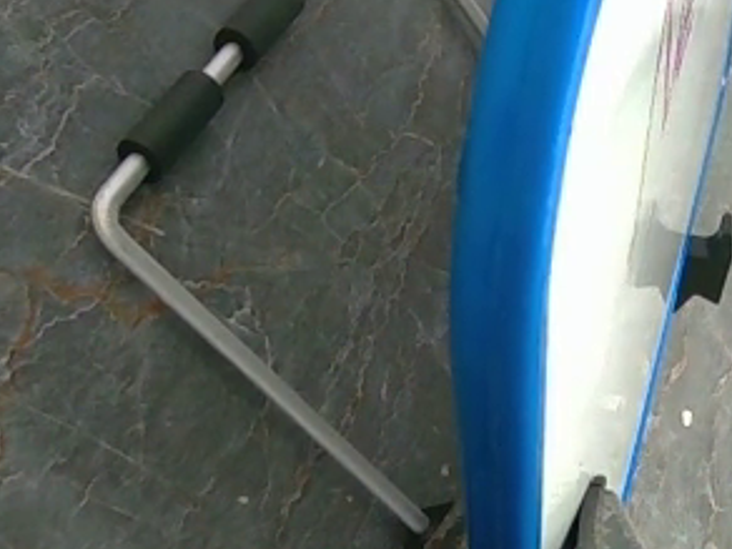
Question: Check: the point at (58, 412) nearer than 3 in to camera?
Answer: No.

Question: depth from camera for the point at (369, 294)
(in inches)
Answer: That's 9.9 in.

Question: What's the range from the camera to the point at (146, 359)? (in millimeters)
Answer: 203 mm, roughly.

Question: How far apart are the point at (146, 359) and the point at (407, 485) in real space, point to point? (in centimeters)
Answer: Close to 7.3 cm.

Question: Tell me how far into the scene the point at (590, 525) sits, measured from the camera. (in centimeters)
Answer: Looks like 13.2 cm.

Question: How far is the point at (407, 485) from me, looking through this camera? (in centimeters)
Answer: Looks like 24.1 cm.

